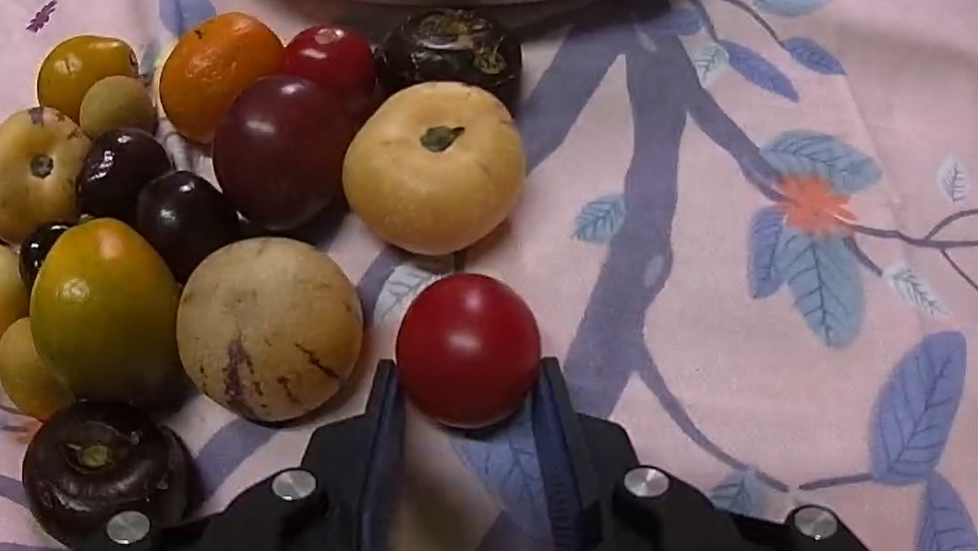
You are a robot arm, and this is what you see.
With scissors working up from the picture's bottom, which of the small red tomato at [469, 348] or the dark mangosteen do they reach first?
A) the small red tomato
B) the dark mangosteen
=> B)
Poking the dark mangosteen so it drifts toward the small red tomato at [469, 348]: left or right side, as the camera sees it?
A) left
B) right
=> A)
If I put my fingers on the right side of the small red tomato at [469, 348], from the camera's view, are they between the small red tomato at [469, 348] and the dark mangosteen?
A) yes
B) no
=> B)
